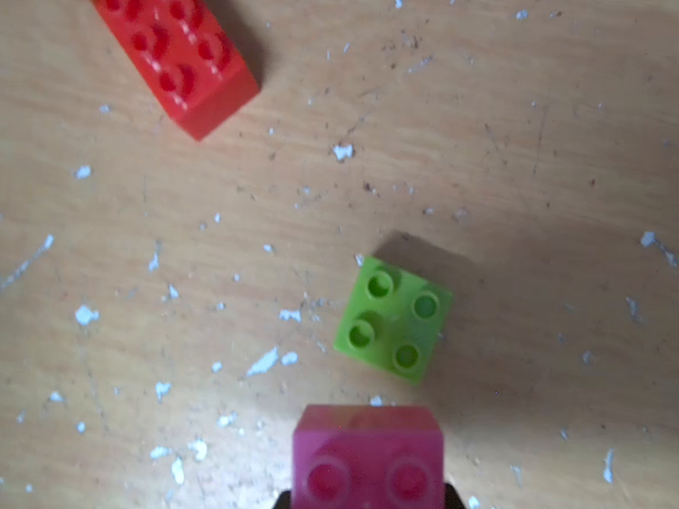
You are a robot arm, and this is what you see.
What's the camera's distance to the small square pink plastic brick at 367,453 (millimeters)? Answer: 78 millimeters.
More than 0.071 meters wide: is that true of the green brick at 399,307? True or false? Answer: False.
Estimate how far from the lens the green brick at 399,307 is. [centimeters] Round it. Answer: I'd say 13 centimeters.
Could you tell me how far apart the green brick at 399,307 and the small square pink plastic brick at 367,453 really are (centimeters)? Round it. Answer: approx 6 centimeters
